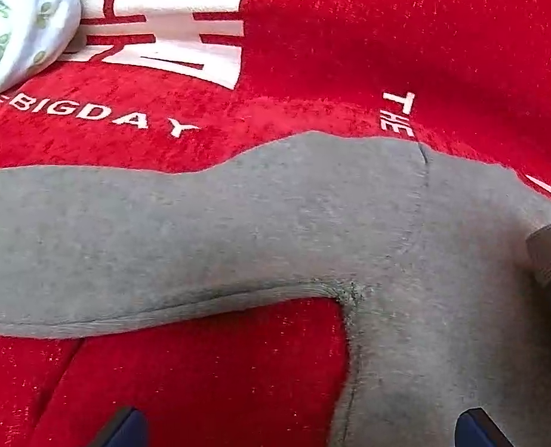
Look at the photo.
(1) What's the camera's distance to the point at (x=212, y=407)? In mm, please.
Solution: 138 mm
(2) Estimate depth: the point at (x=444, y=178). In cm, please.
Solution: 26.3 cm
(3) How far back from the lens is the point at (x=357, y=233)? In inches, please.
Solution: 7.8 in
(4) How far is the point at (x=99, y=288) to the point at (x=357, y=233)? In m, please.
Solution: 0.140 m
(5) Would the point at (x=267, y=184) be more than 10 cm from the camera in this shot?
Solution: yes
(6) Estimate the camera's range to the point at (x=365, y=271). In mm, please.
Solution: 176 mm
